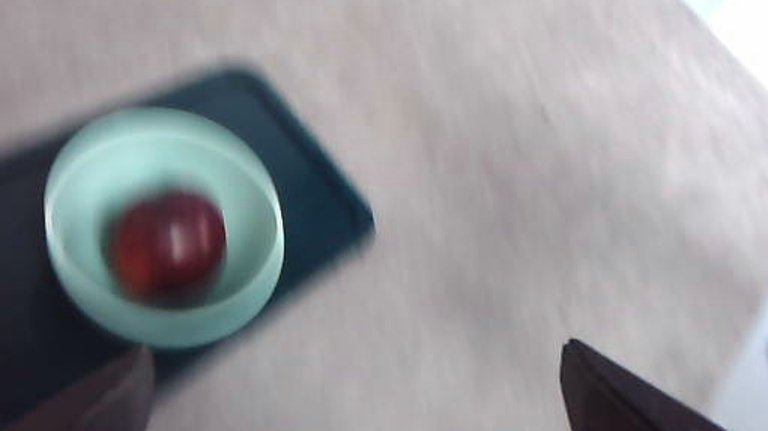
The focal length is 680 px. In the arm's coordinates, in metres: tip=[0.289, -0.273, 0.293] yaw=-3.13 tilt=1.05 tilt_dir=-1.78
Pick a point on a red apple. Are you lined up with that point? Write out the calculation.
Red apple: pixel (166, 250)
Spot straight below the gripper: below the picture
Gap right in the picture ≈ -0.030 m
Gap up in the picture ≈ 0.144 m
Picture right, in the arm's axes = (cos(yaw), sin(yaw)) = (cos(-3.13), sin(-3.13)) = (-1.000, -0.012)
Picture up, in the arm's axes = (-sin(yaw), cos(yaw)) = (0.012, -1.000)
Move = gap right × picture right + gap up × picture up = -0.030 × (-1.000, -0.012) + 0.144 × (0.012, -1.000) = (0.032, -0.144) m
New position = tip + move = (0.289, -0.273) + (0.032, -0.144) = (0.321, -0.417) m
Length of the move = √(0.032² + (-0.144)²) = 0.148 m
Lined up (within 0.02 m)? 0.148 ≥ 0.02, so no
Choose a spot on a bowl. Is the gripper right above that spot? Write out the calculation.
Bowl: pixel (133, 153)
Spot straight below the gripper: below the picture
Gap right in the picture ≈ -0.059 m
Gap up in the picture ≈ 0.207 m
Picture right, in the arm's axes = (cos(yaw), sin(yaw)) = (cos(-3.13), sin(-3.13)) = (-1.000, -0.012)
Picture up, in the arm's axes = (-sin(yaw), cos(yaw)) = (0.012, -1.000)
Move = gap right × picture right + gap up × picture up = -0.059 × (-1.000, -0.012) + 0.207 × (0.012, -1.000) = (0.061, -0.206) m
New position = tip + move = (0.289, -0.273) + (0.061, -0.206) = (0.350, -0.479) m
Length of the move = √(0.061² + (-0.206)²) = 0.215 m
Lined up (within 0.02 m)? 0.215 ≥ 0.02, so no
